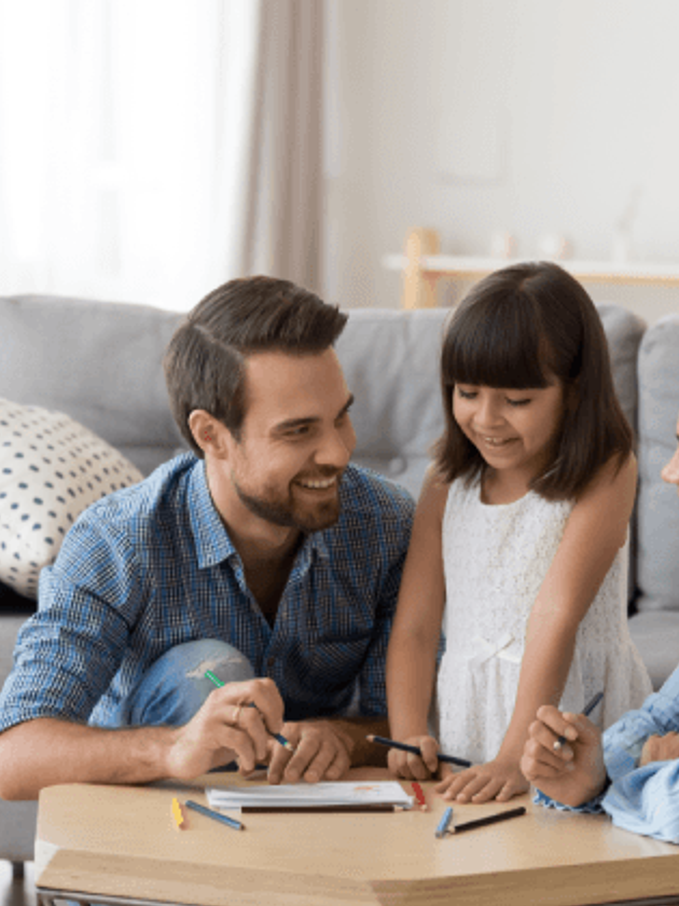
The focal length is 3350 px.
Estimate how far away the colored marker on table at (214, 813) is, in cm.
291.6
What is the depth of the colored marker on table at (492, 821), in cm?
293.5
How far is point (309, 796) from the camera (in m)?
2.976
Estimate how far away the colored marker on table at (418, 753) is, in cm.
311.4
